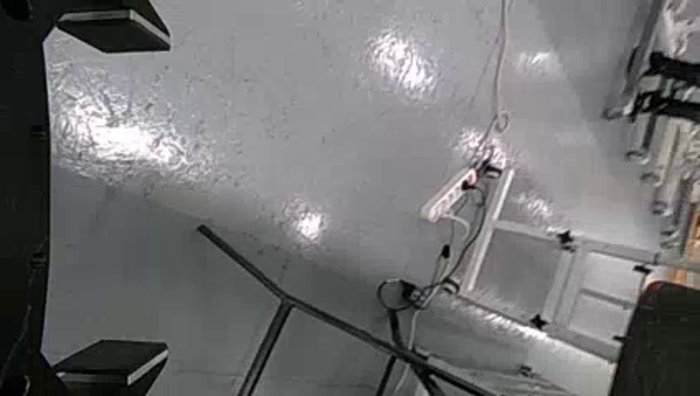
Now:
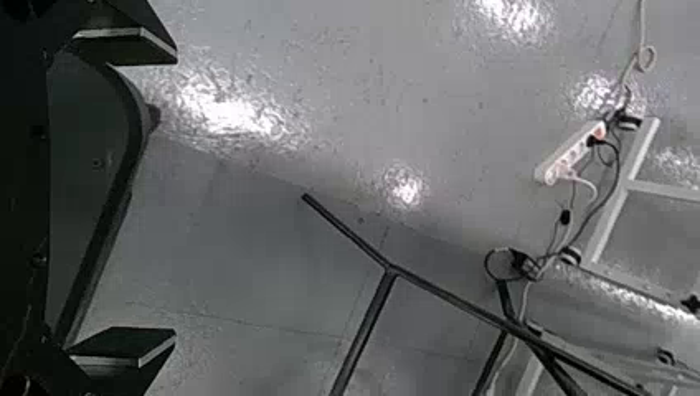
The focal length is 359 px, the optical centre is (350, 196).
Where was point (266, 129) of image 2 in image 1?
[164, 158]
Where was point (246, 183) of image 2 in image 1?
[137, 213]
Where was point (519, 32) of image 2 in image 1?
[407, 89]
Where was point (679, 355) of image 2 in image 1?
[536, 369]
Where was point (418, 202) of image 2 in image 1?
[316, 235]
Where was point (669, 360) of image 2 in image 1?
[529, 374]
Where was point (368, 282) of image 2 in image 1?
[266, 315]
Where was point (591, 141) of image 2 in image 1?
[465, 185]
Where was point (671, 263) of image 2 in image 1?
[527, 289]
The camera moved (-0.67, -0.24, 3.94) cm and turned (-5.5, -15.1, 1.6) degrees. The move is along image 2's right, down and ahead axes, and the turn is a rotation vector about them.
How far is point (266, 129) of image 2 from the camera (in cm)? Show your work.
Same point in image 1: (164, 158)
Lens distortion: small
Corrected for the turn = (164, 158) rotated by (5.5, 15.1, -1.6) degrees = (269, 131)
Parallax in x = 269 − 266 = 3 px, too small to triangulate
Depth ≈ 67.4 cm
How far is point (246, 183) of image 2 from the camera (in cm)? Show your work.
Same point in image 1: (137, 213)
Lens distortion: small
Corrected for the turn = (137, 213) rotated by (5.5, 15.1, -1.6) degrees = (250, 182)
Parallax in x = 250 − 246 = 4 px, too small to triangulate
Depth ≈ 67.8 cm
